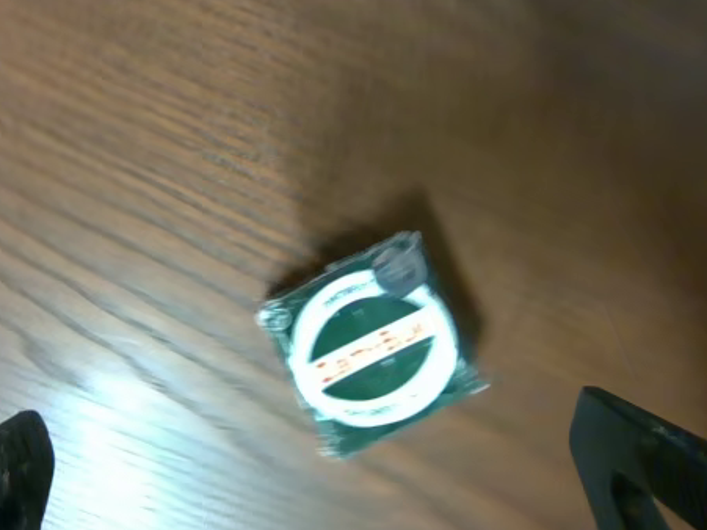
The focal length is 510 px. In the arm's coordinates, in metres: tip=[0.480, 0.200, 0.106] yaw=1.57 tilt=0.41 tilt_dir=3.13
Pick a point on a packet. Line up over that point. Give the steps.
Packet: pixel (373, 344)
Spot straight below the gripper: (297, 357)
Gap right in the picture ≈ 0.026 m
Gap up in the picture ≈ 0.005 m
Picture right, in the arm's axes = (cos(yaw), sin(yaw)) = (cos(1.57), sin(1.57)) = (0.001, 1.000)
Picture up, in the arm's axes = (-sin(yaw), cos(yaw)) = (-1.000, 0.001)
Move = gap right × picture right + gap up × picture up = 0.026 × (0.001, 1.000) + 0.005 × (-1.000, 0.001) = (-0.005, 0.026) m
New position = tip + move = (0.480, 0.200) + (-0.005, 0.026) = (0.475, 0.226) m
Distance to move = √((-0.005)² + 0.026²) = 0.026 m
Already lined up (within 0.02 m)? 0.026 ≥ 0.02, so no
